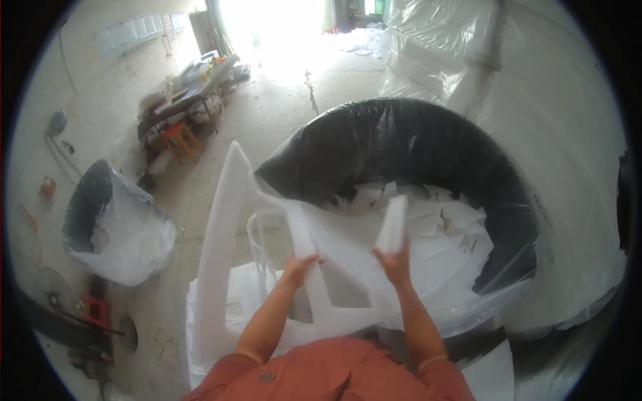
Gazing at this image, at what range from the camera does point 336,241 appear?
68.2 centimetres

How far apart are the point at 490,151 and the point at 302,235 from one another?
0.883 metres

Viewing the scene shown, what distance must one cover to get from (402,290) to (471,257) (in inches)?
23.03

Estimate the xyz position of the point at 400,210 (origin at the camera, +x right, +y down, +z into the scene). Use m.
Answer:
(0.206, 0.021, 0.487)

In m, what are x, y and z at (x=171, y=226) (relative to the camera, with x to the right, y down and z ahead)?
(-1.506, 0.251, 1.706)

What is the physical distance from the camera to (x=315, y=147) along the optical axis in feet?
2.775

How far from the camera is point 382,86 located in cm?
184.5

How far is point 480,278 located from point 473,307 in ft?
1.047

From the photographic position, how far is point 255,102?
303.3 centimetres

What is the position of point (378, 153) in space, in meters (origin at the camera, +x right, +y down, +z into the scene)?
(0.312, -0.251, 1.007)

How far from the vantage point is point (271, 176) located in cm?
77.0

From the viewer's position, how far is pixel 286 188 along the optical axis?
0.856m

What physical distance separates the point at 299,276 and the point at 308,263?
0.167ft

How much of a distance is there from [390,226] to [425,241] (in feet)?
1.354

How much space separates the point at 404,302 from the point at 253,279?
844mm

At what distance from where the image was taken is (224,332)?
336mm

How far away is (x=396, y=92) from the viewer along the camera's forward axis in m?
1.702

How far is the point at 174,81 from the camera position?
2.402 meters
